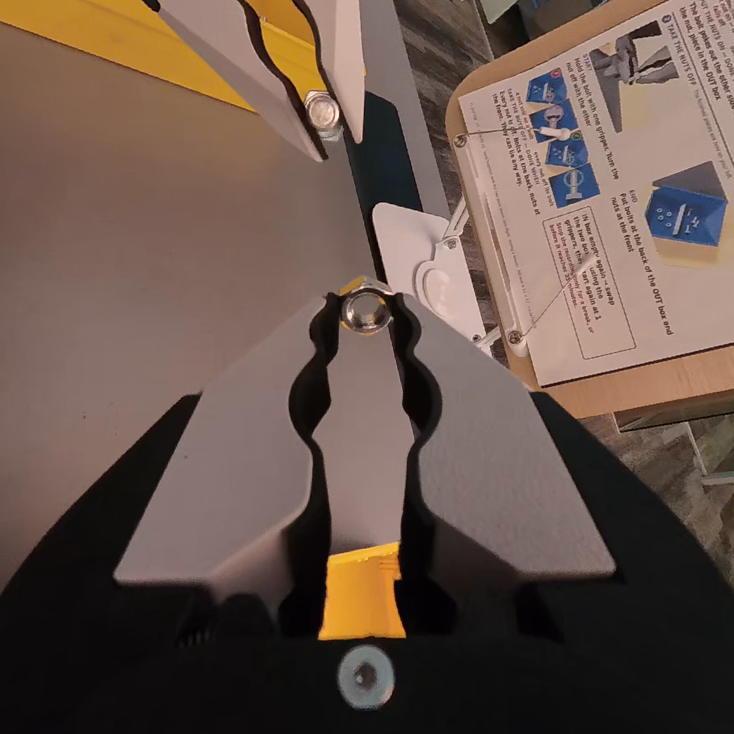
Q1. How far into the scene is the nut @ (364, 311), counting from the camera in cm? Format: JSON
A1. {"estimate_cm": 14.8}

Q2. How far does the camera sit from the white stand @ (411, 239) in cm? Format: JSON
A2. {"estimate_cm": 57.8}

Q3. Work out which of the point at (218, 144) and the wooden board @ (685, 374) is closer to the camera. Format: JSON
A3. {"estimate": "wooden board @ (685, 374)"}

Q4. checking depth order, the point at (299, 247) or the point at (277, 599) nearer the camera? Format: JSON
A4. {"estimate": "point at (277, 599)"}

Q5. Please compute the straight-line distance between the point at (218, 144) and the white stand @ (411, 239). Answer in cm. Format: JSON
A5. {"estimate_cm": 24.6}

Q6. Tell me how far into the scene the point at (717, 148) sits, measured from the camera. Answer in cm. Format: JSON
A6. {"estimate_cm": 35.9}

Q7. How far off is the point at (261, 211) from whoever took this picture in cm? Format: JSON
A7. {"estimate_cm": 43.9}

Q8. Which is the more distant of the point at (347, 712) and the point at (503, 244)? Format: JSON
A8. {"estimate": "point at (503, 244)"}

